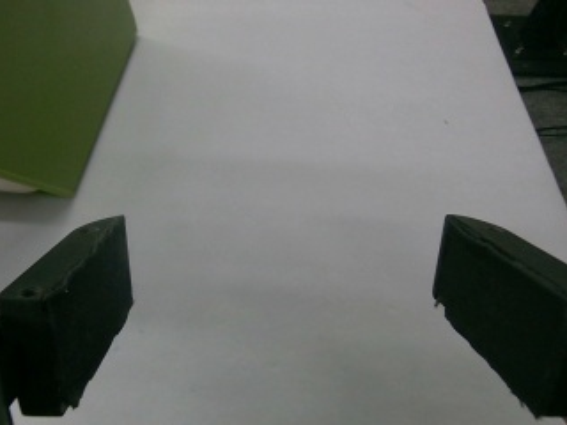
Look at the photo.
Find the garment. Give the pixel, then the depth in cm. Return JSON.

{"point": null, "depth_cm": null}

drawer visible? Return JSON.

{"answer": false}

I want the one farther from the camera, the spot at (170, 108) or the green box. Return JSON.

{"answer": "spot at (170, 108)"}

Does the spot at (539, 124) sit beyond the 200cm mark from the camera? Return JSON.

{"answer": false}

